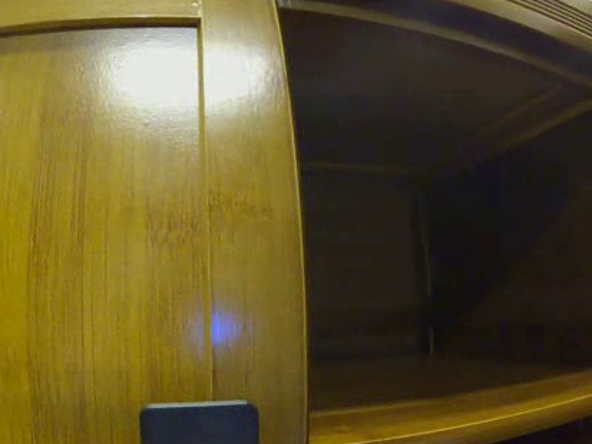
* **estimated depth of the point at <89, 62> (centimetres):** 15.6
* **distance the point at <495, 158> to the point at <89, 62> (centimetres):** 40.3
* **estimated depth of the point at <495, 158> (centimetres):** 44.4
